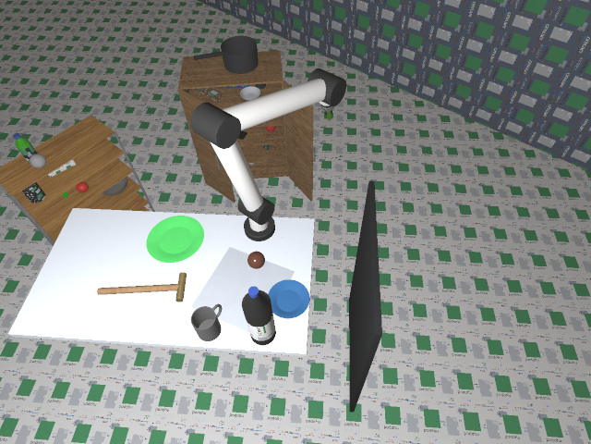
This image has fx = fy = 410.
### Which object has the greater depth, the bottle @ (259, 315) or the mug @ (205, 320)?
The mug

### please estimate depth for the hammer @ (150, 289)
1.51 meters

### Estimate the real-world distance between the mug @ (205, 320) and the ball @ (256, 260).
0.28 meters

